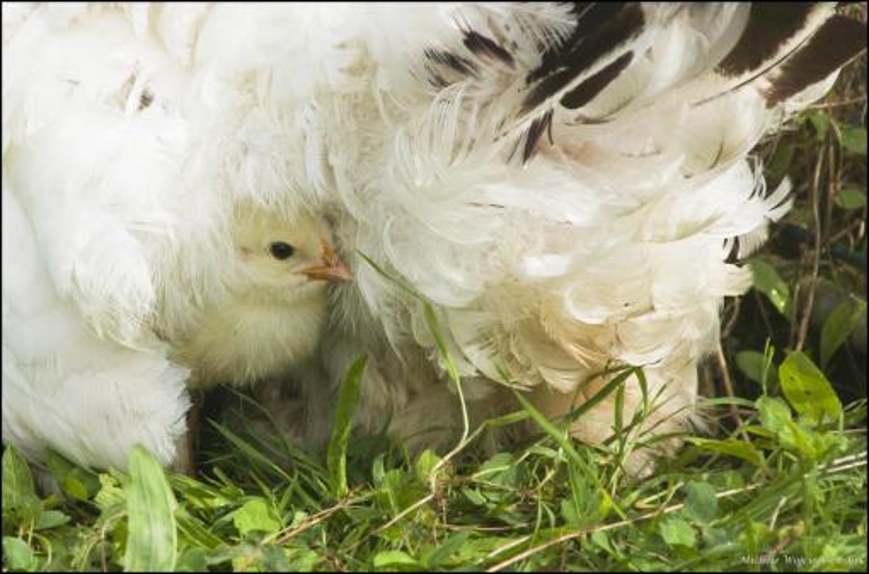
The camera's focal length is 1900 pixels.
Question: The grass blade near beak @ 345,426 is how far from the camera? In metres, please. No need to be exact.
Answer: About 0.63 metres from the camera.

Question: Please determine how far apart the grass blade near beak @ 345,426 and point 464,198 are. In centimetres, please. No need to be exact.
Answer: They're about 9 centimetres apart.

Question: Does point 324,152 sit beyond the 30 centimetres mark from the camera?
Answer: Yes

